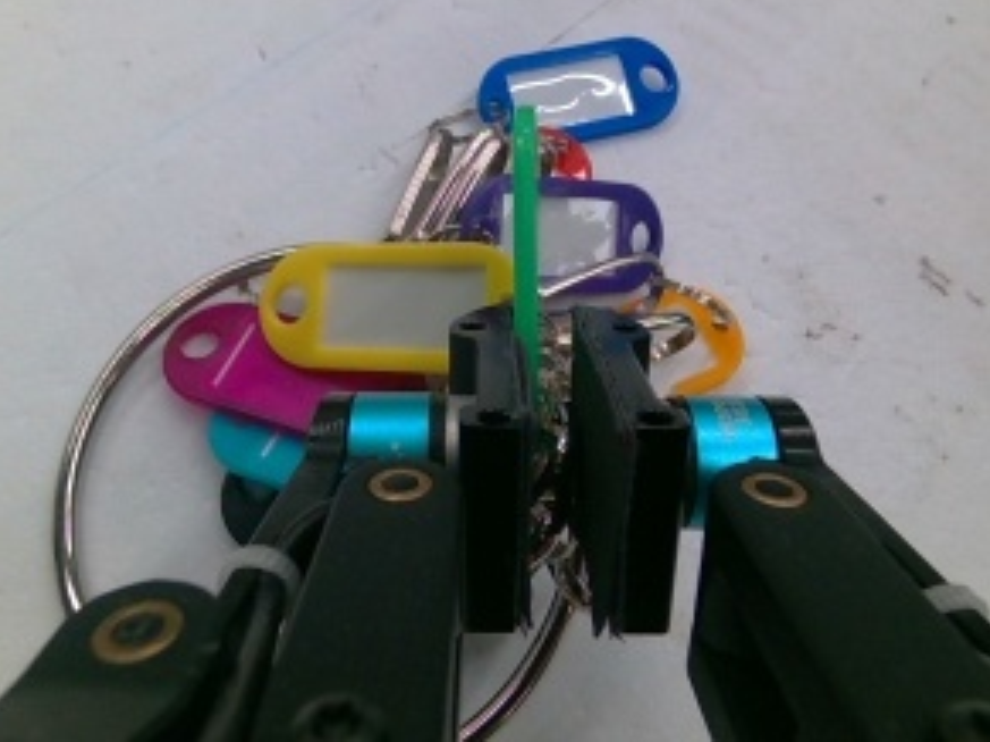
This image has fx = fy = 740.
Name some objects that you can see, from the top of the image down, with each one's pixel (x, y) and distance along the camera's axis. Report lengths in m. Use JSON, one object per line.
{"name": "blue key tag", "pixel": [600, 90], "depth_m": 0.166}
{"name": "red key tag", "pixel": [563, 154], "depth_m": 0.154}
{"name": "purple key tag", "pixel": [583, 222], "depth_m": 0.139}
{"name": "yellow key tag", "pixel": [345, 308], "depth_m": 0.125}
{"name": "orange key tag", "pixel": [716, 325], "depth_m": 0.145}
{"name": "pink key tag", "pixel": [219, 355], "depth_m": 0.125}
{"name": "blue key tag", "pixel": [253, 450], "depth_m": 0.119}

